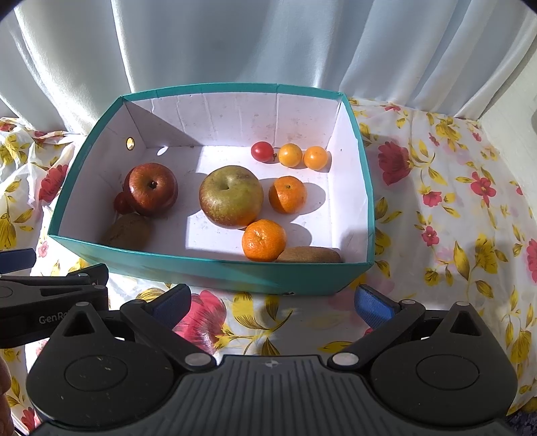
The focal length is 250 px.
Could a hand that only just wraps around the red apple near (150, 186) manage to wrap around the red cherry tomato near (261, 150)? Yes
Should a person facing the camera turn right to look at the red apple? Yes
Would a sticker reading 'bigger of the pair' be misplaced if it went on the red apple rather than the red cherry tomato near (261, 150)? No
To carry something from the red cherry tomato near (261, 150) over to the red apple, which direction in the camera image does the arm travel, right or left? Left
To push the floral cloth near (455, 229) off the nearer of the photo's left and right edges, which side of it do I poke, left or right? Left
